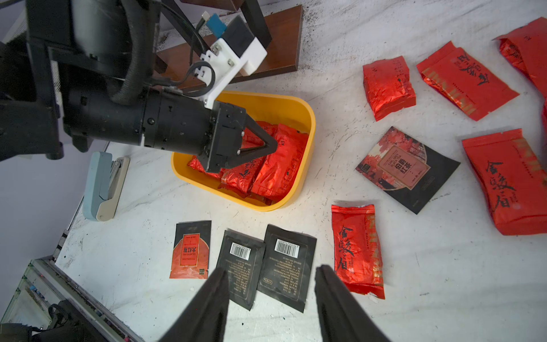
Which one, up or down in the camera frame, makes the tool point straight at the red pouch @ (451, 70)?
Needs to go up.

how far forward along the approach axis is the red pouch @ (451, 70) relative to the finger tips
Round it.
Still 23 cm.

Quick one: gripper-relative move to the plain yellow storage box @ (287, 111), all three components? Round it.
To get to the plain yellow storage box @ (287, 111): 3 cm right, 2 cm up and 26 cm forward.

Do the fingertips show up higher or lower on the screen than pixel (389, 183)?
In the 2D image, the fingertips appear lower than pixel (389, 183).

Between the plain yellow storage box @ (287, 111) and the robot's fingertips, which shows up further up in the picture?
In the picture, the plain yellow storage box @ (287, 111) appears further up.

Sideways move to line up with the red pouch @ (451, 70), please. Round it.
About 25 cm right.

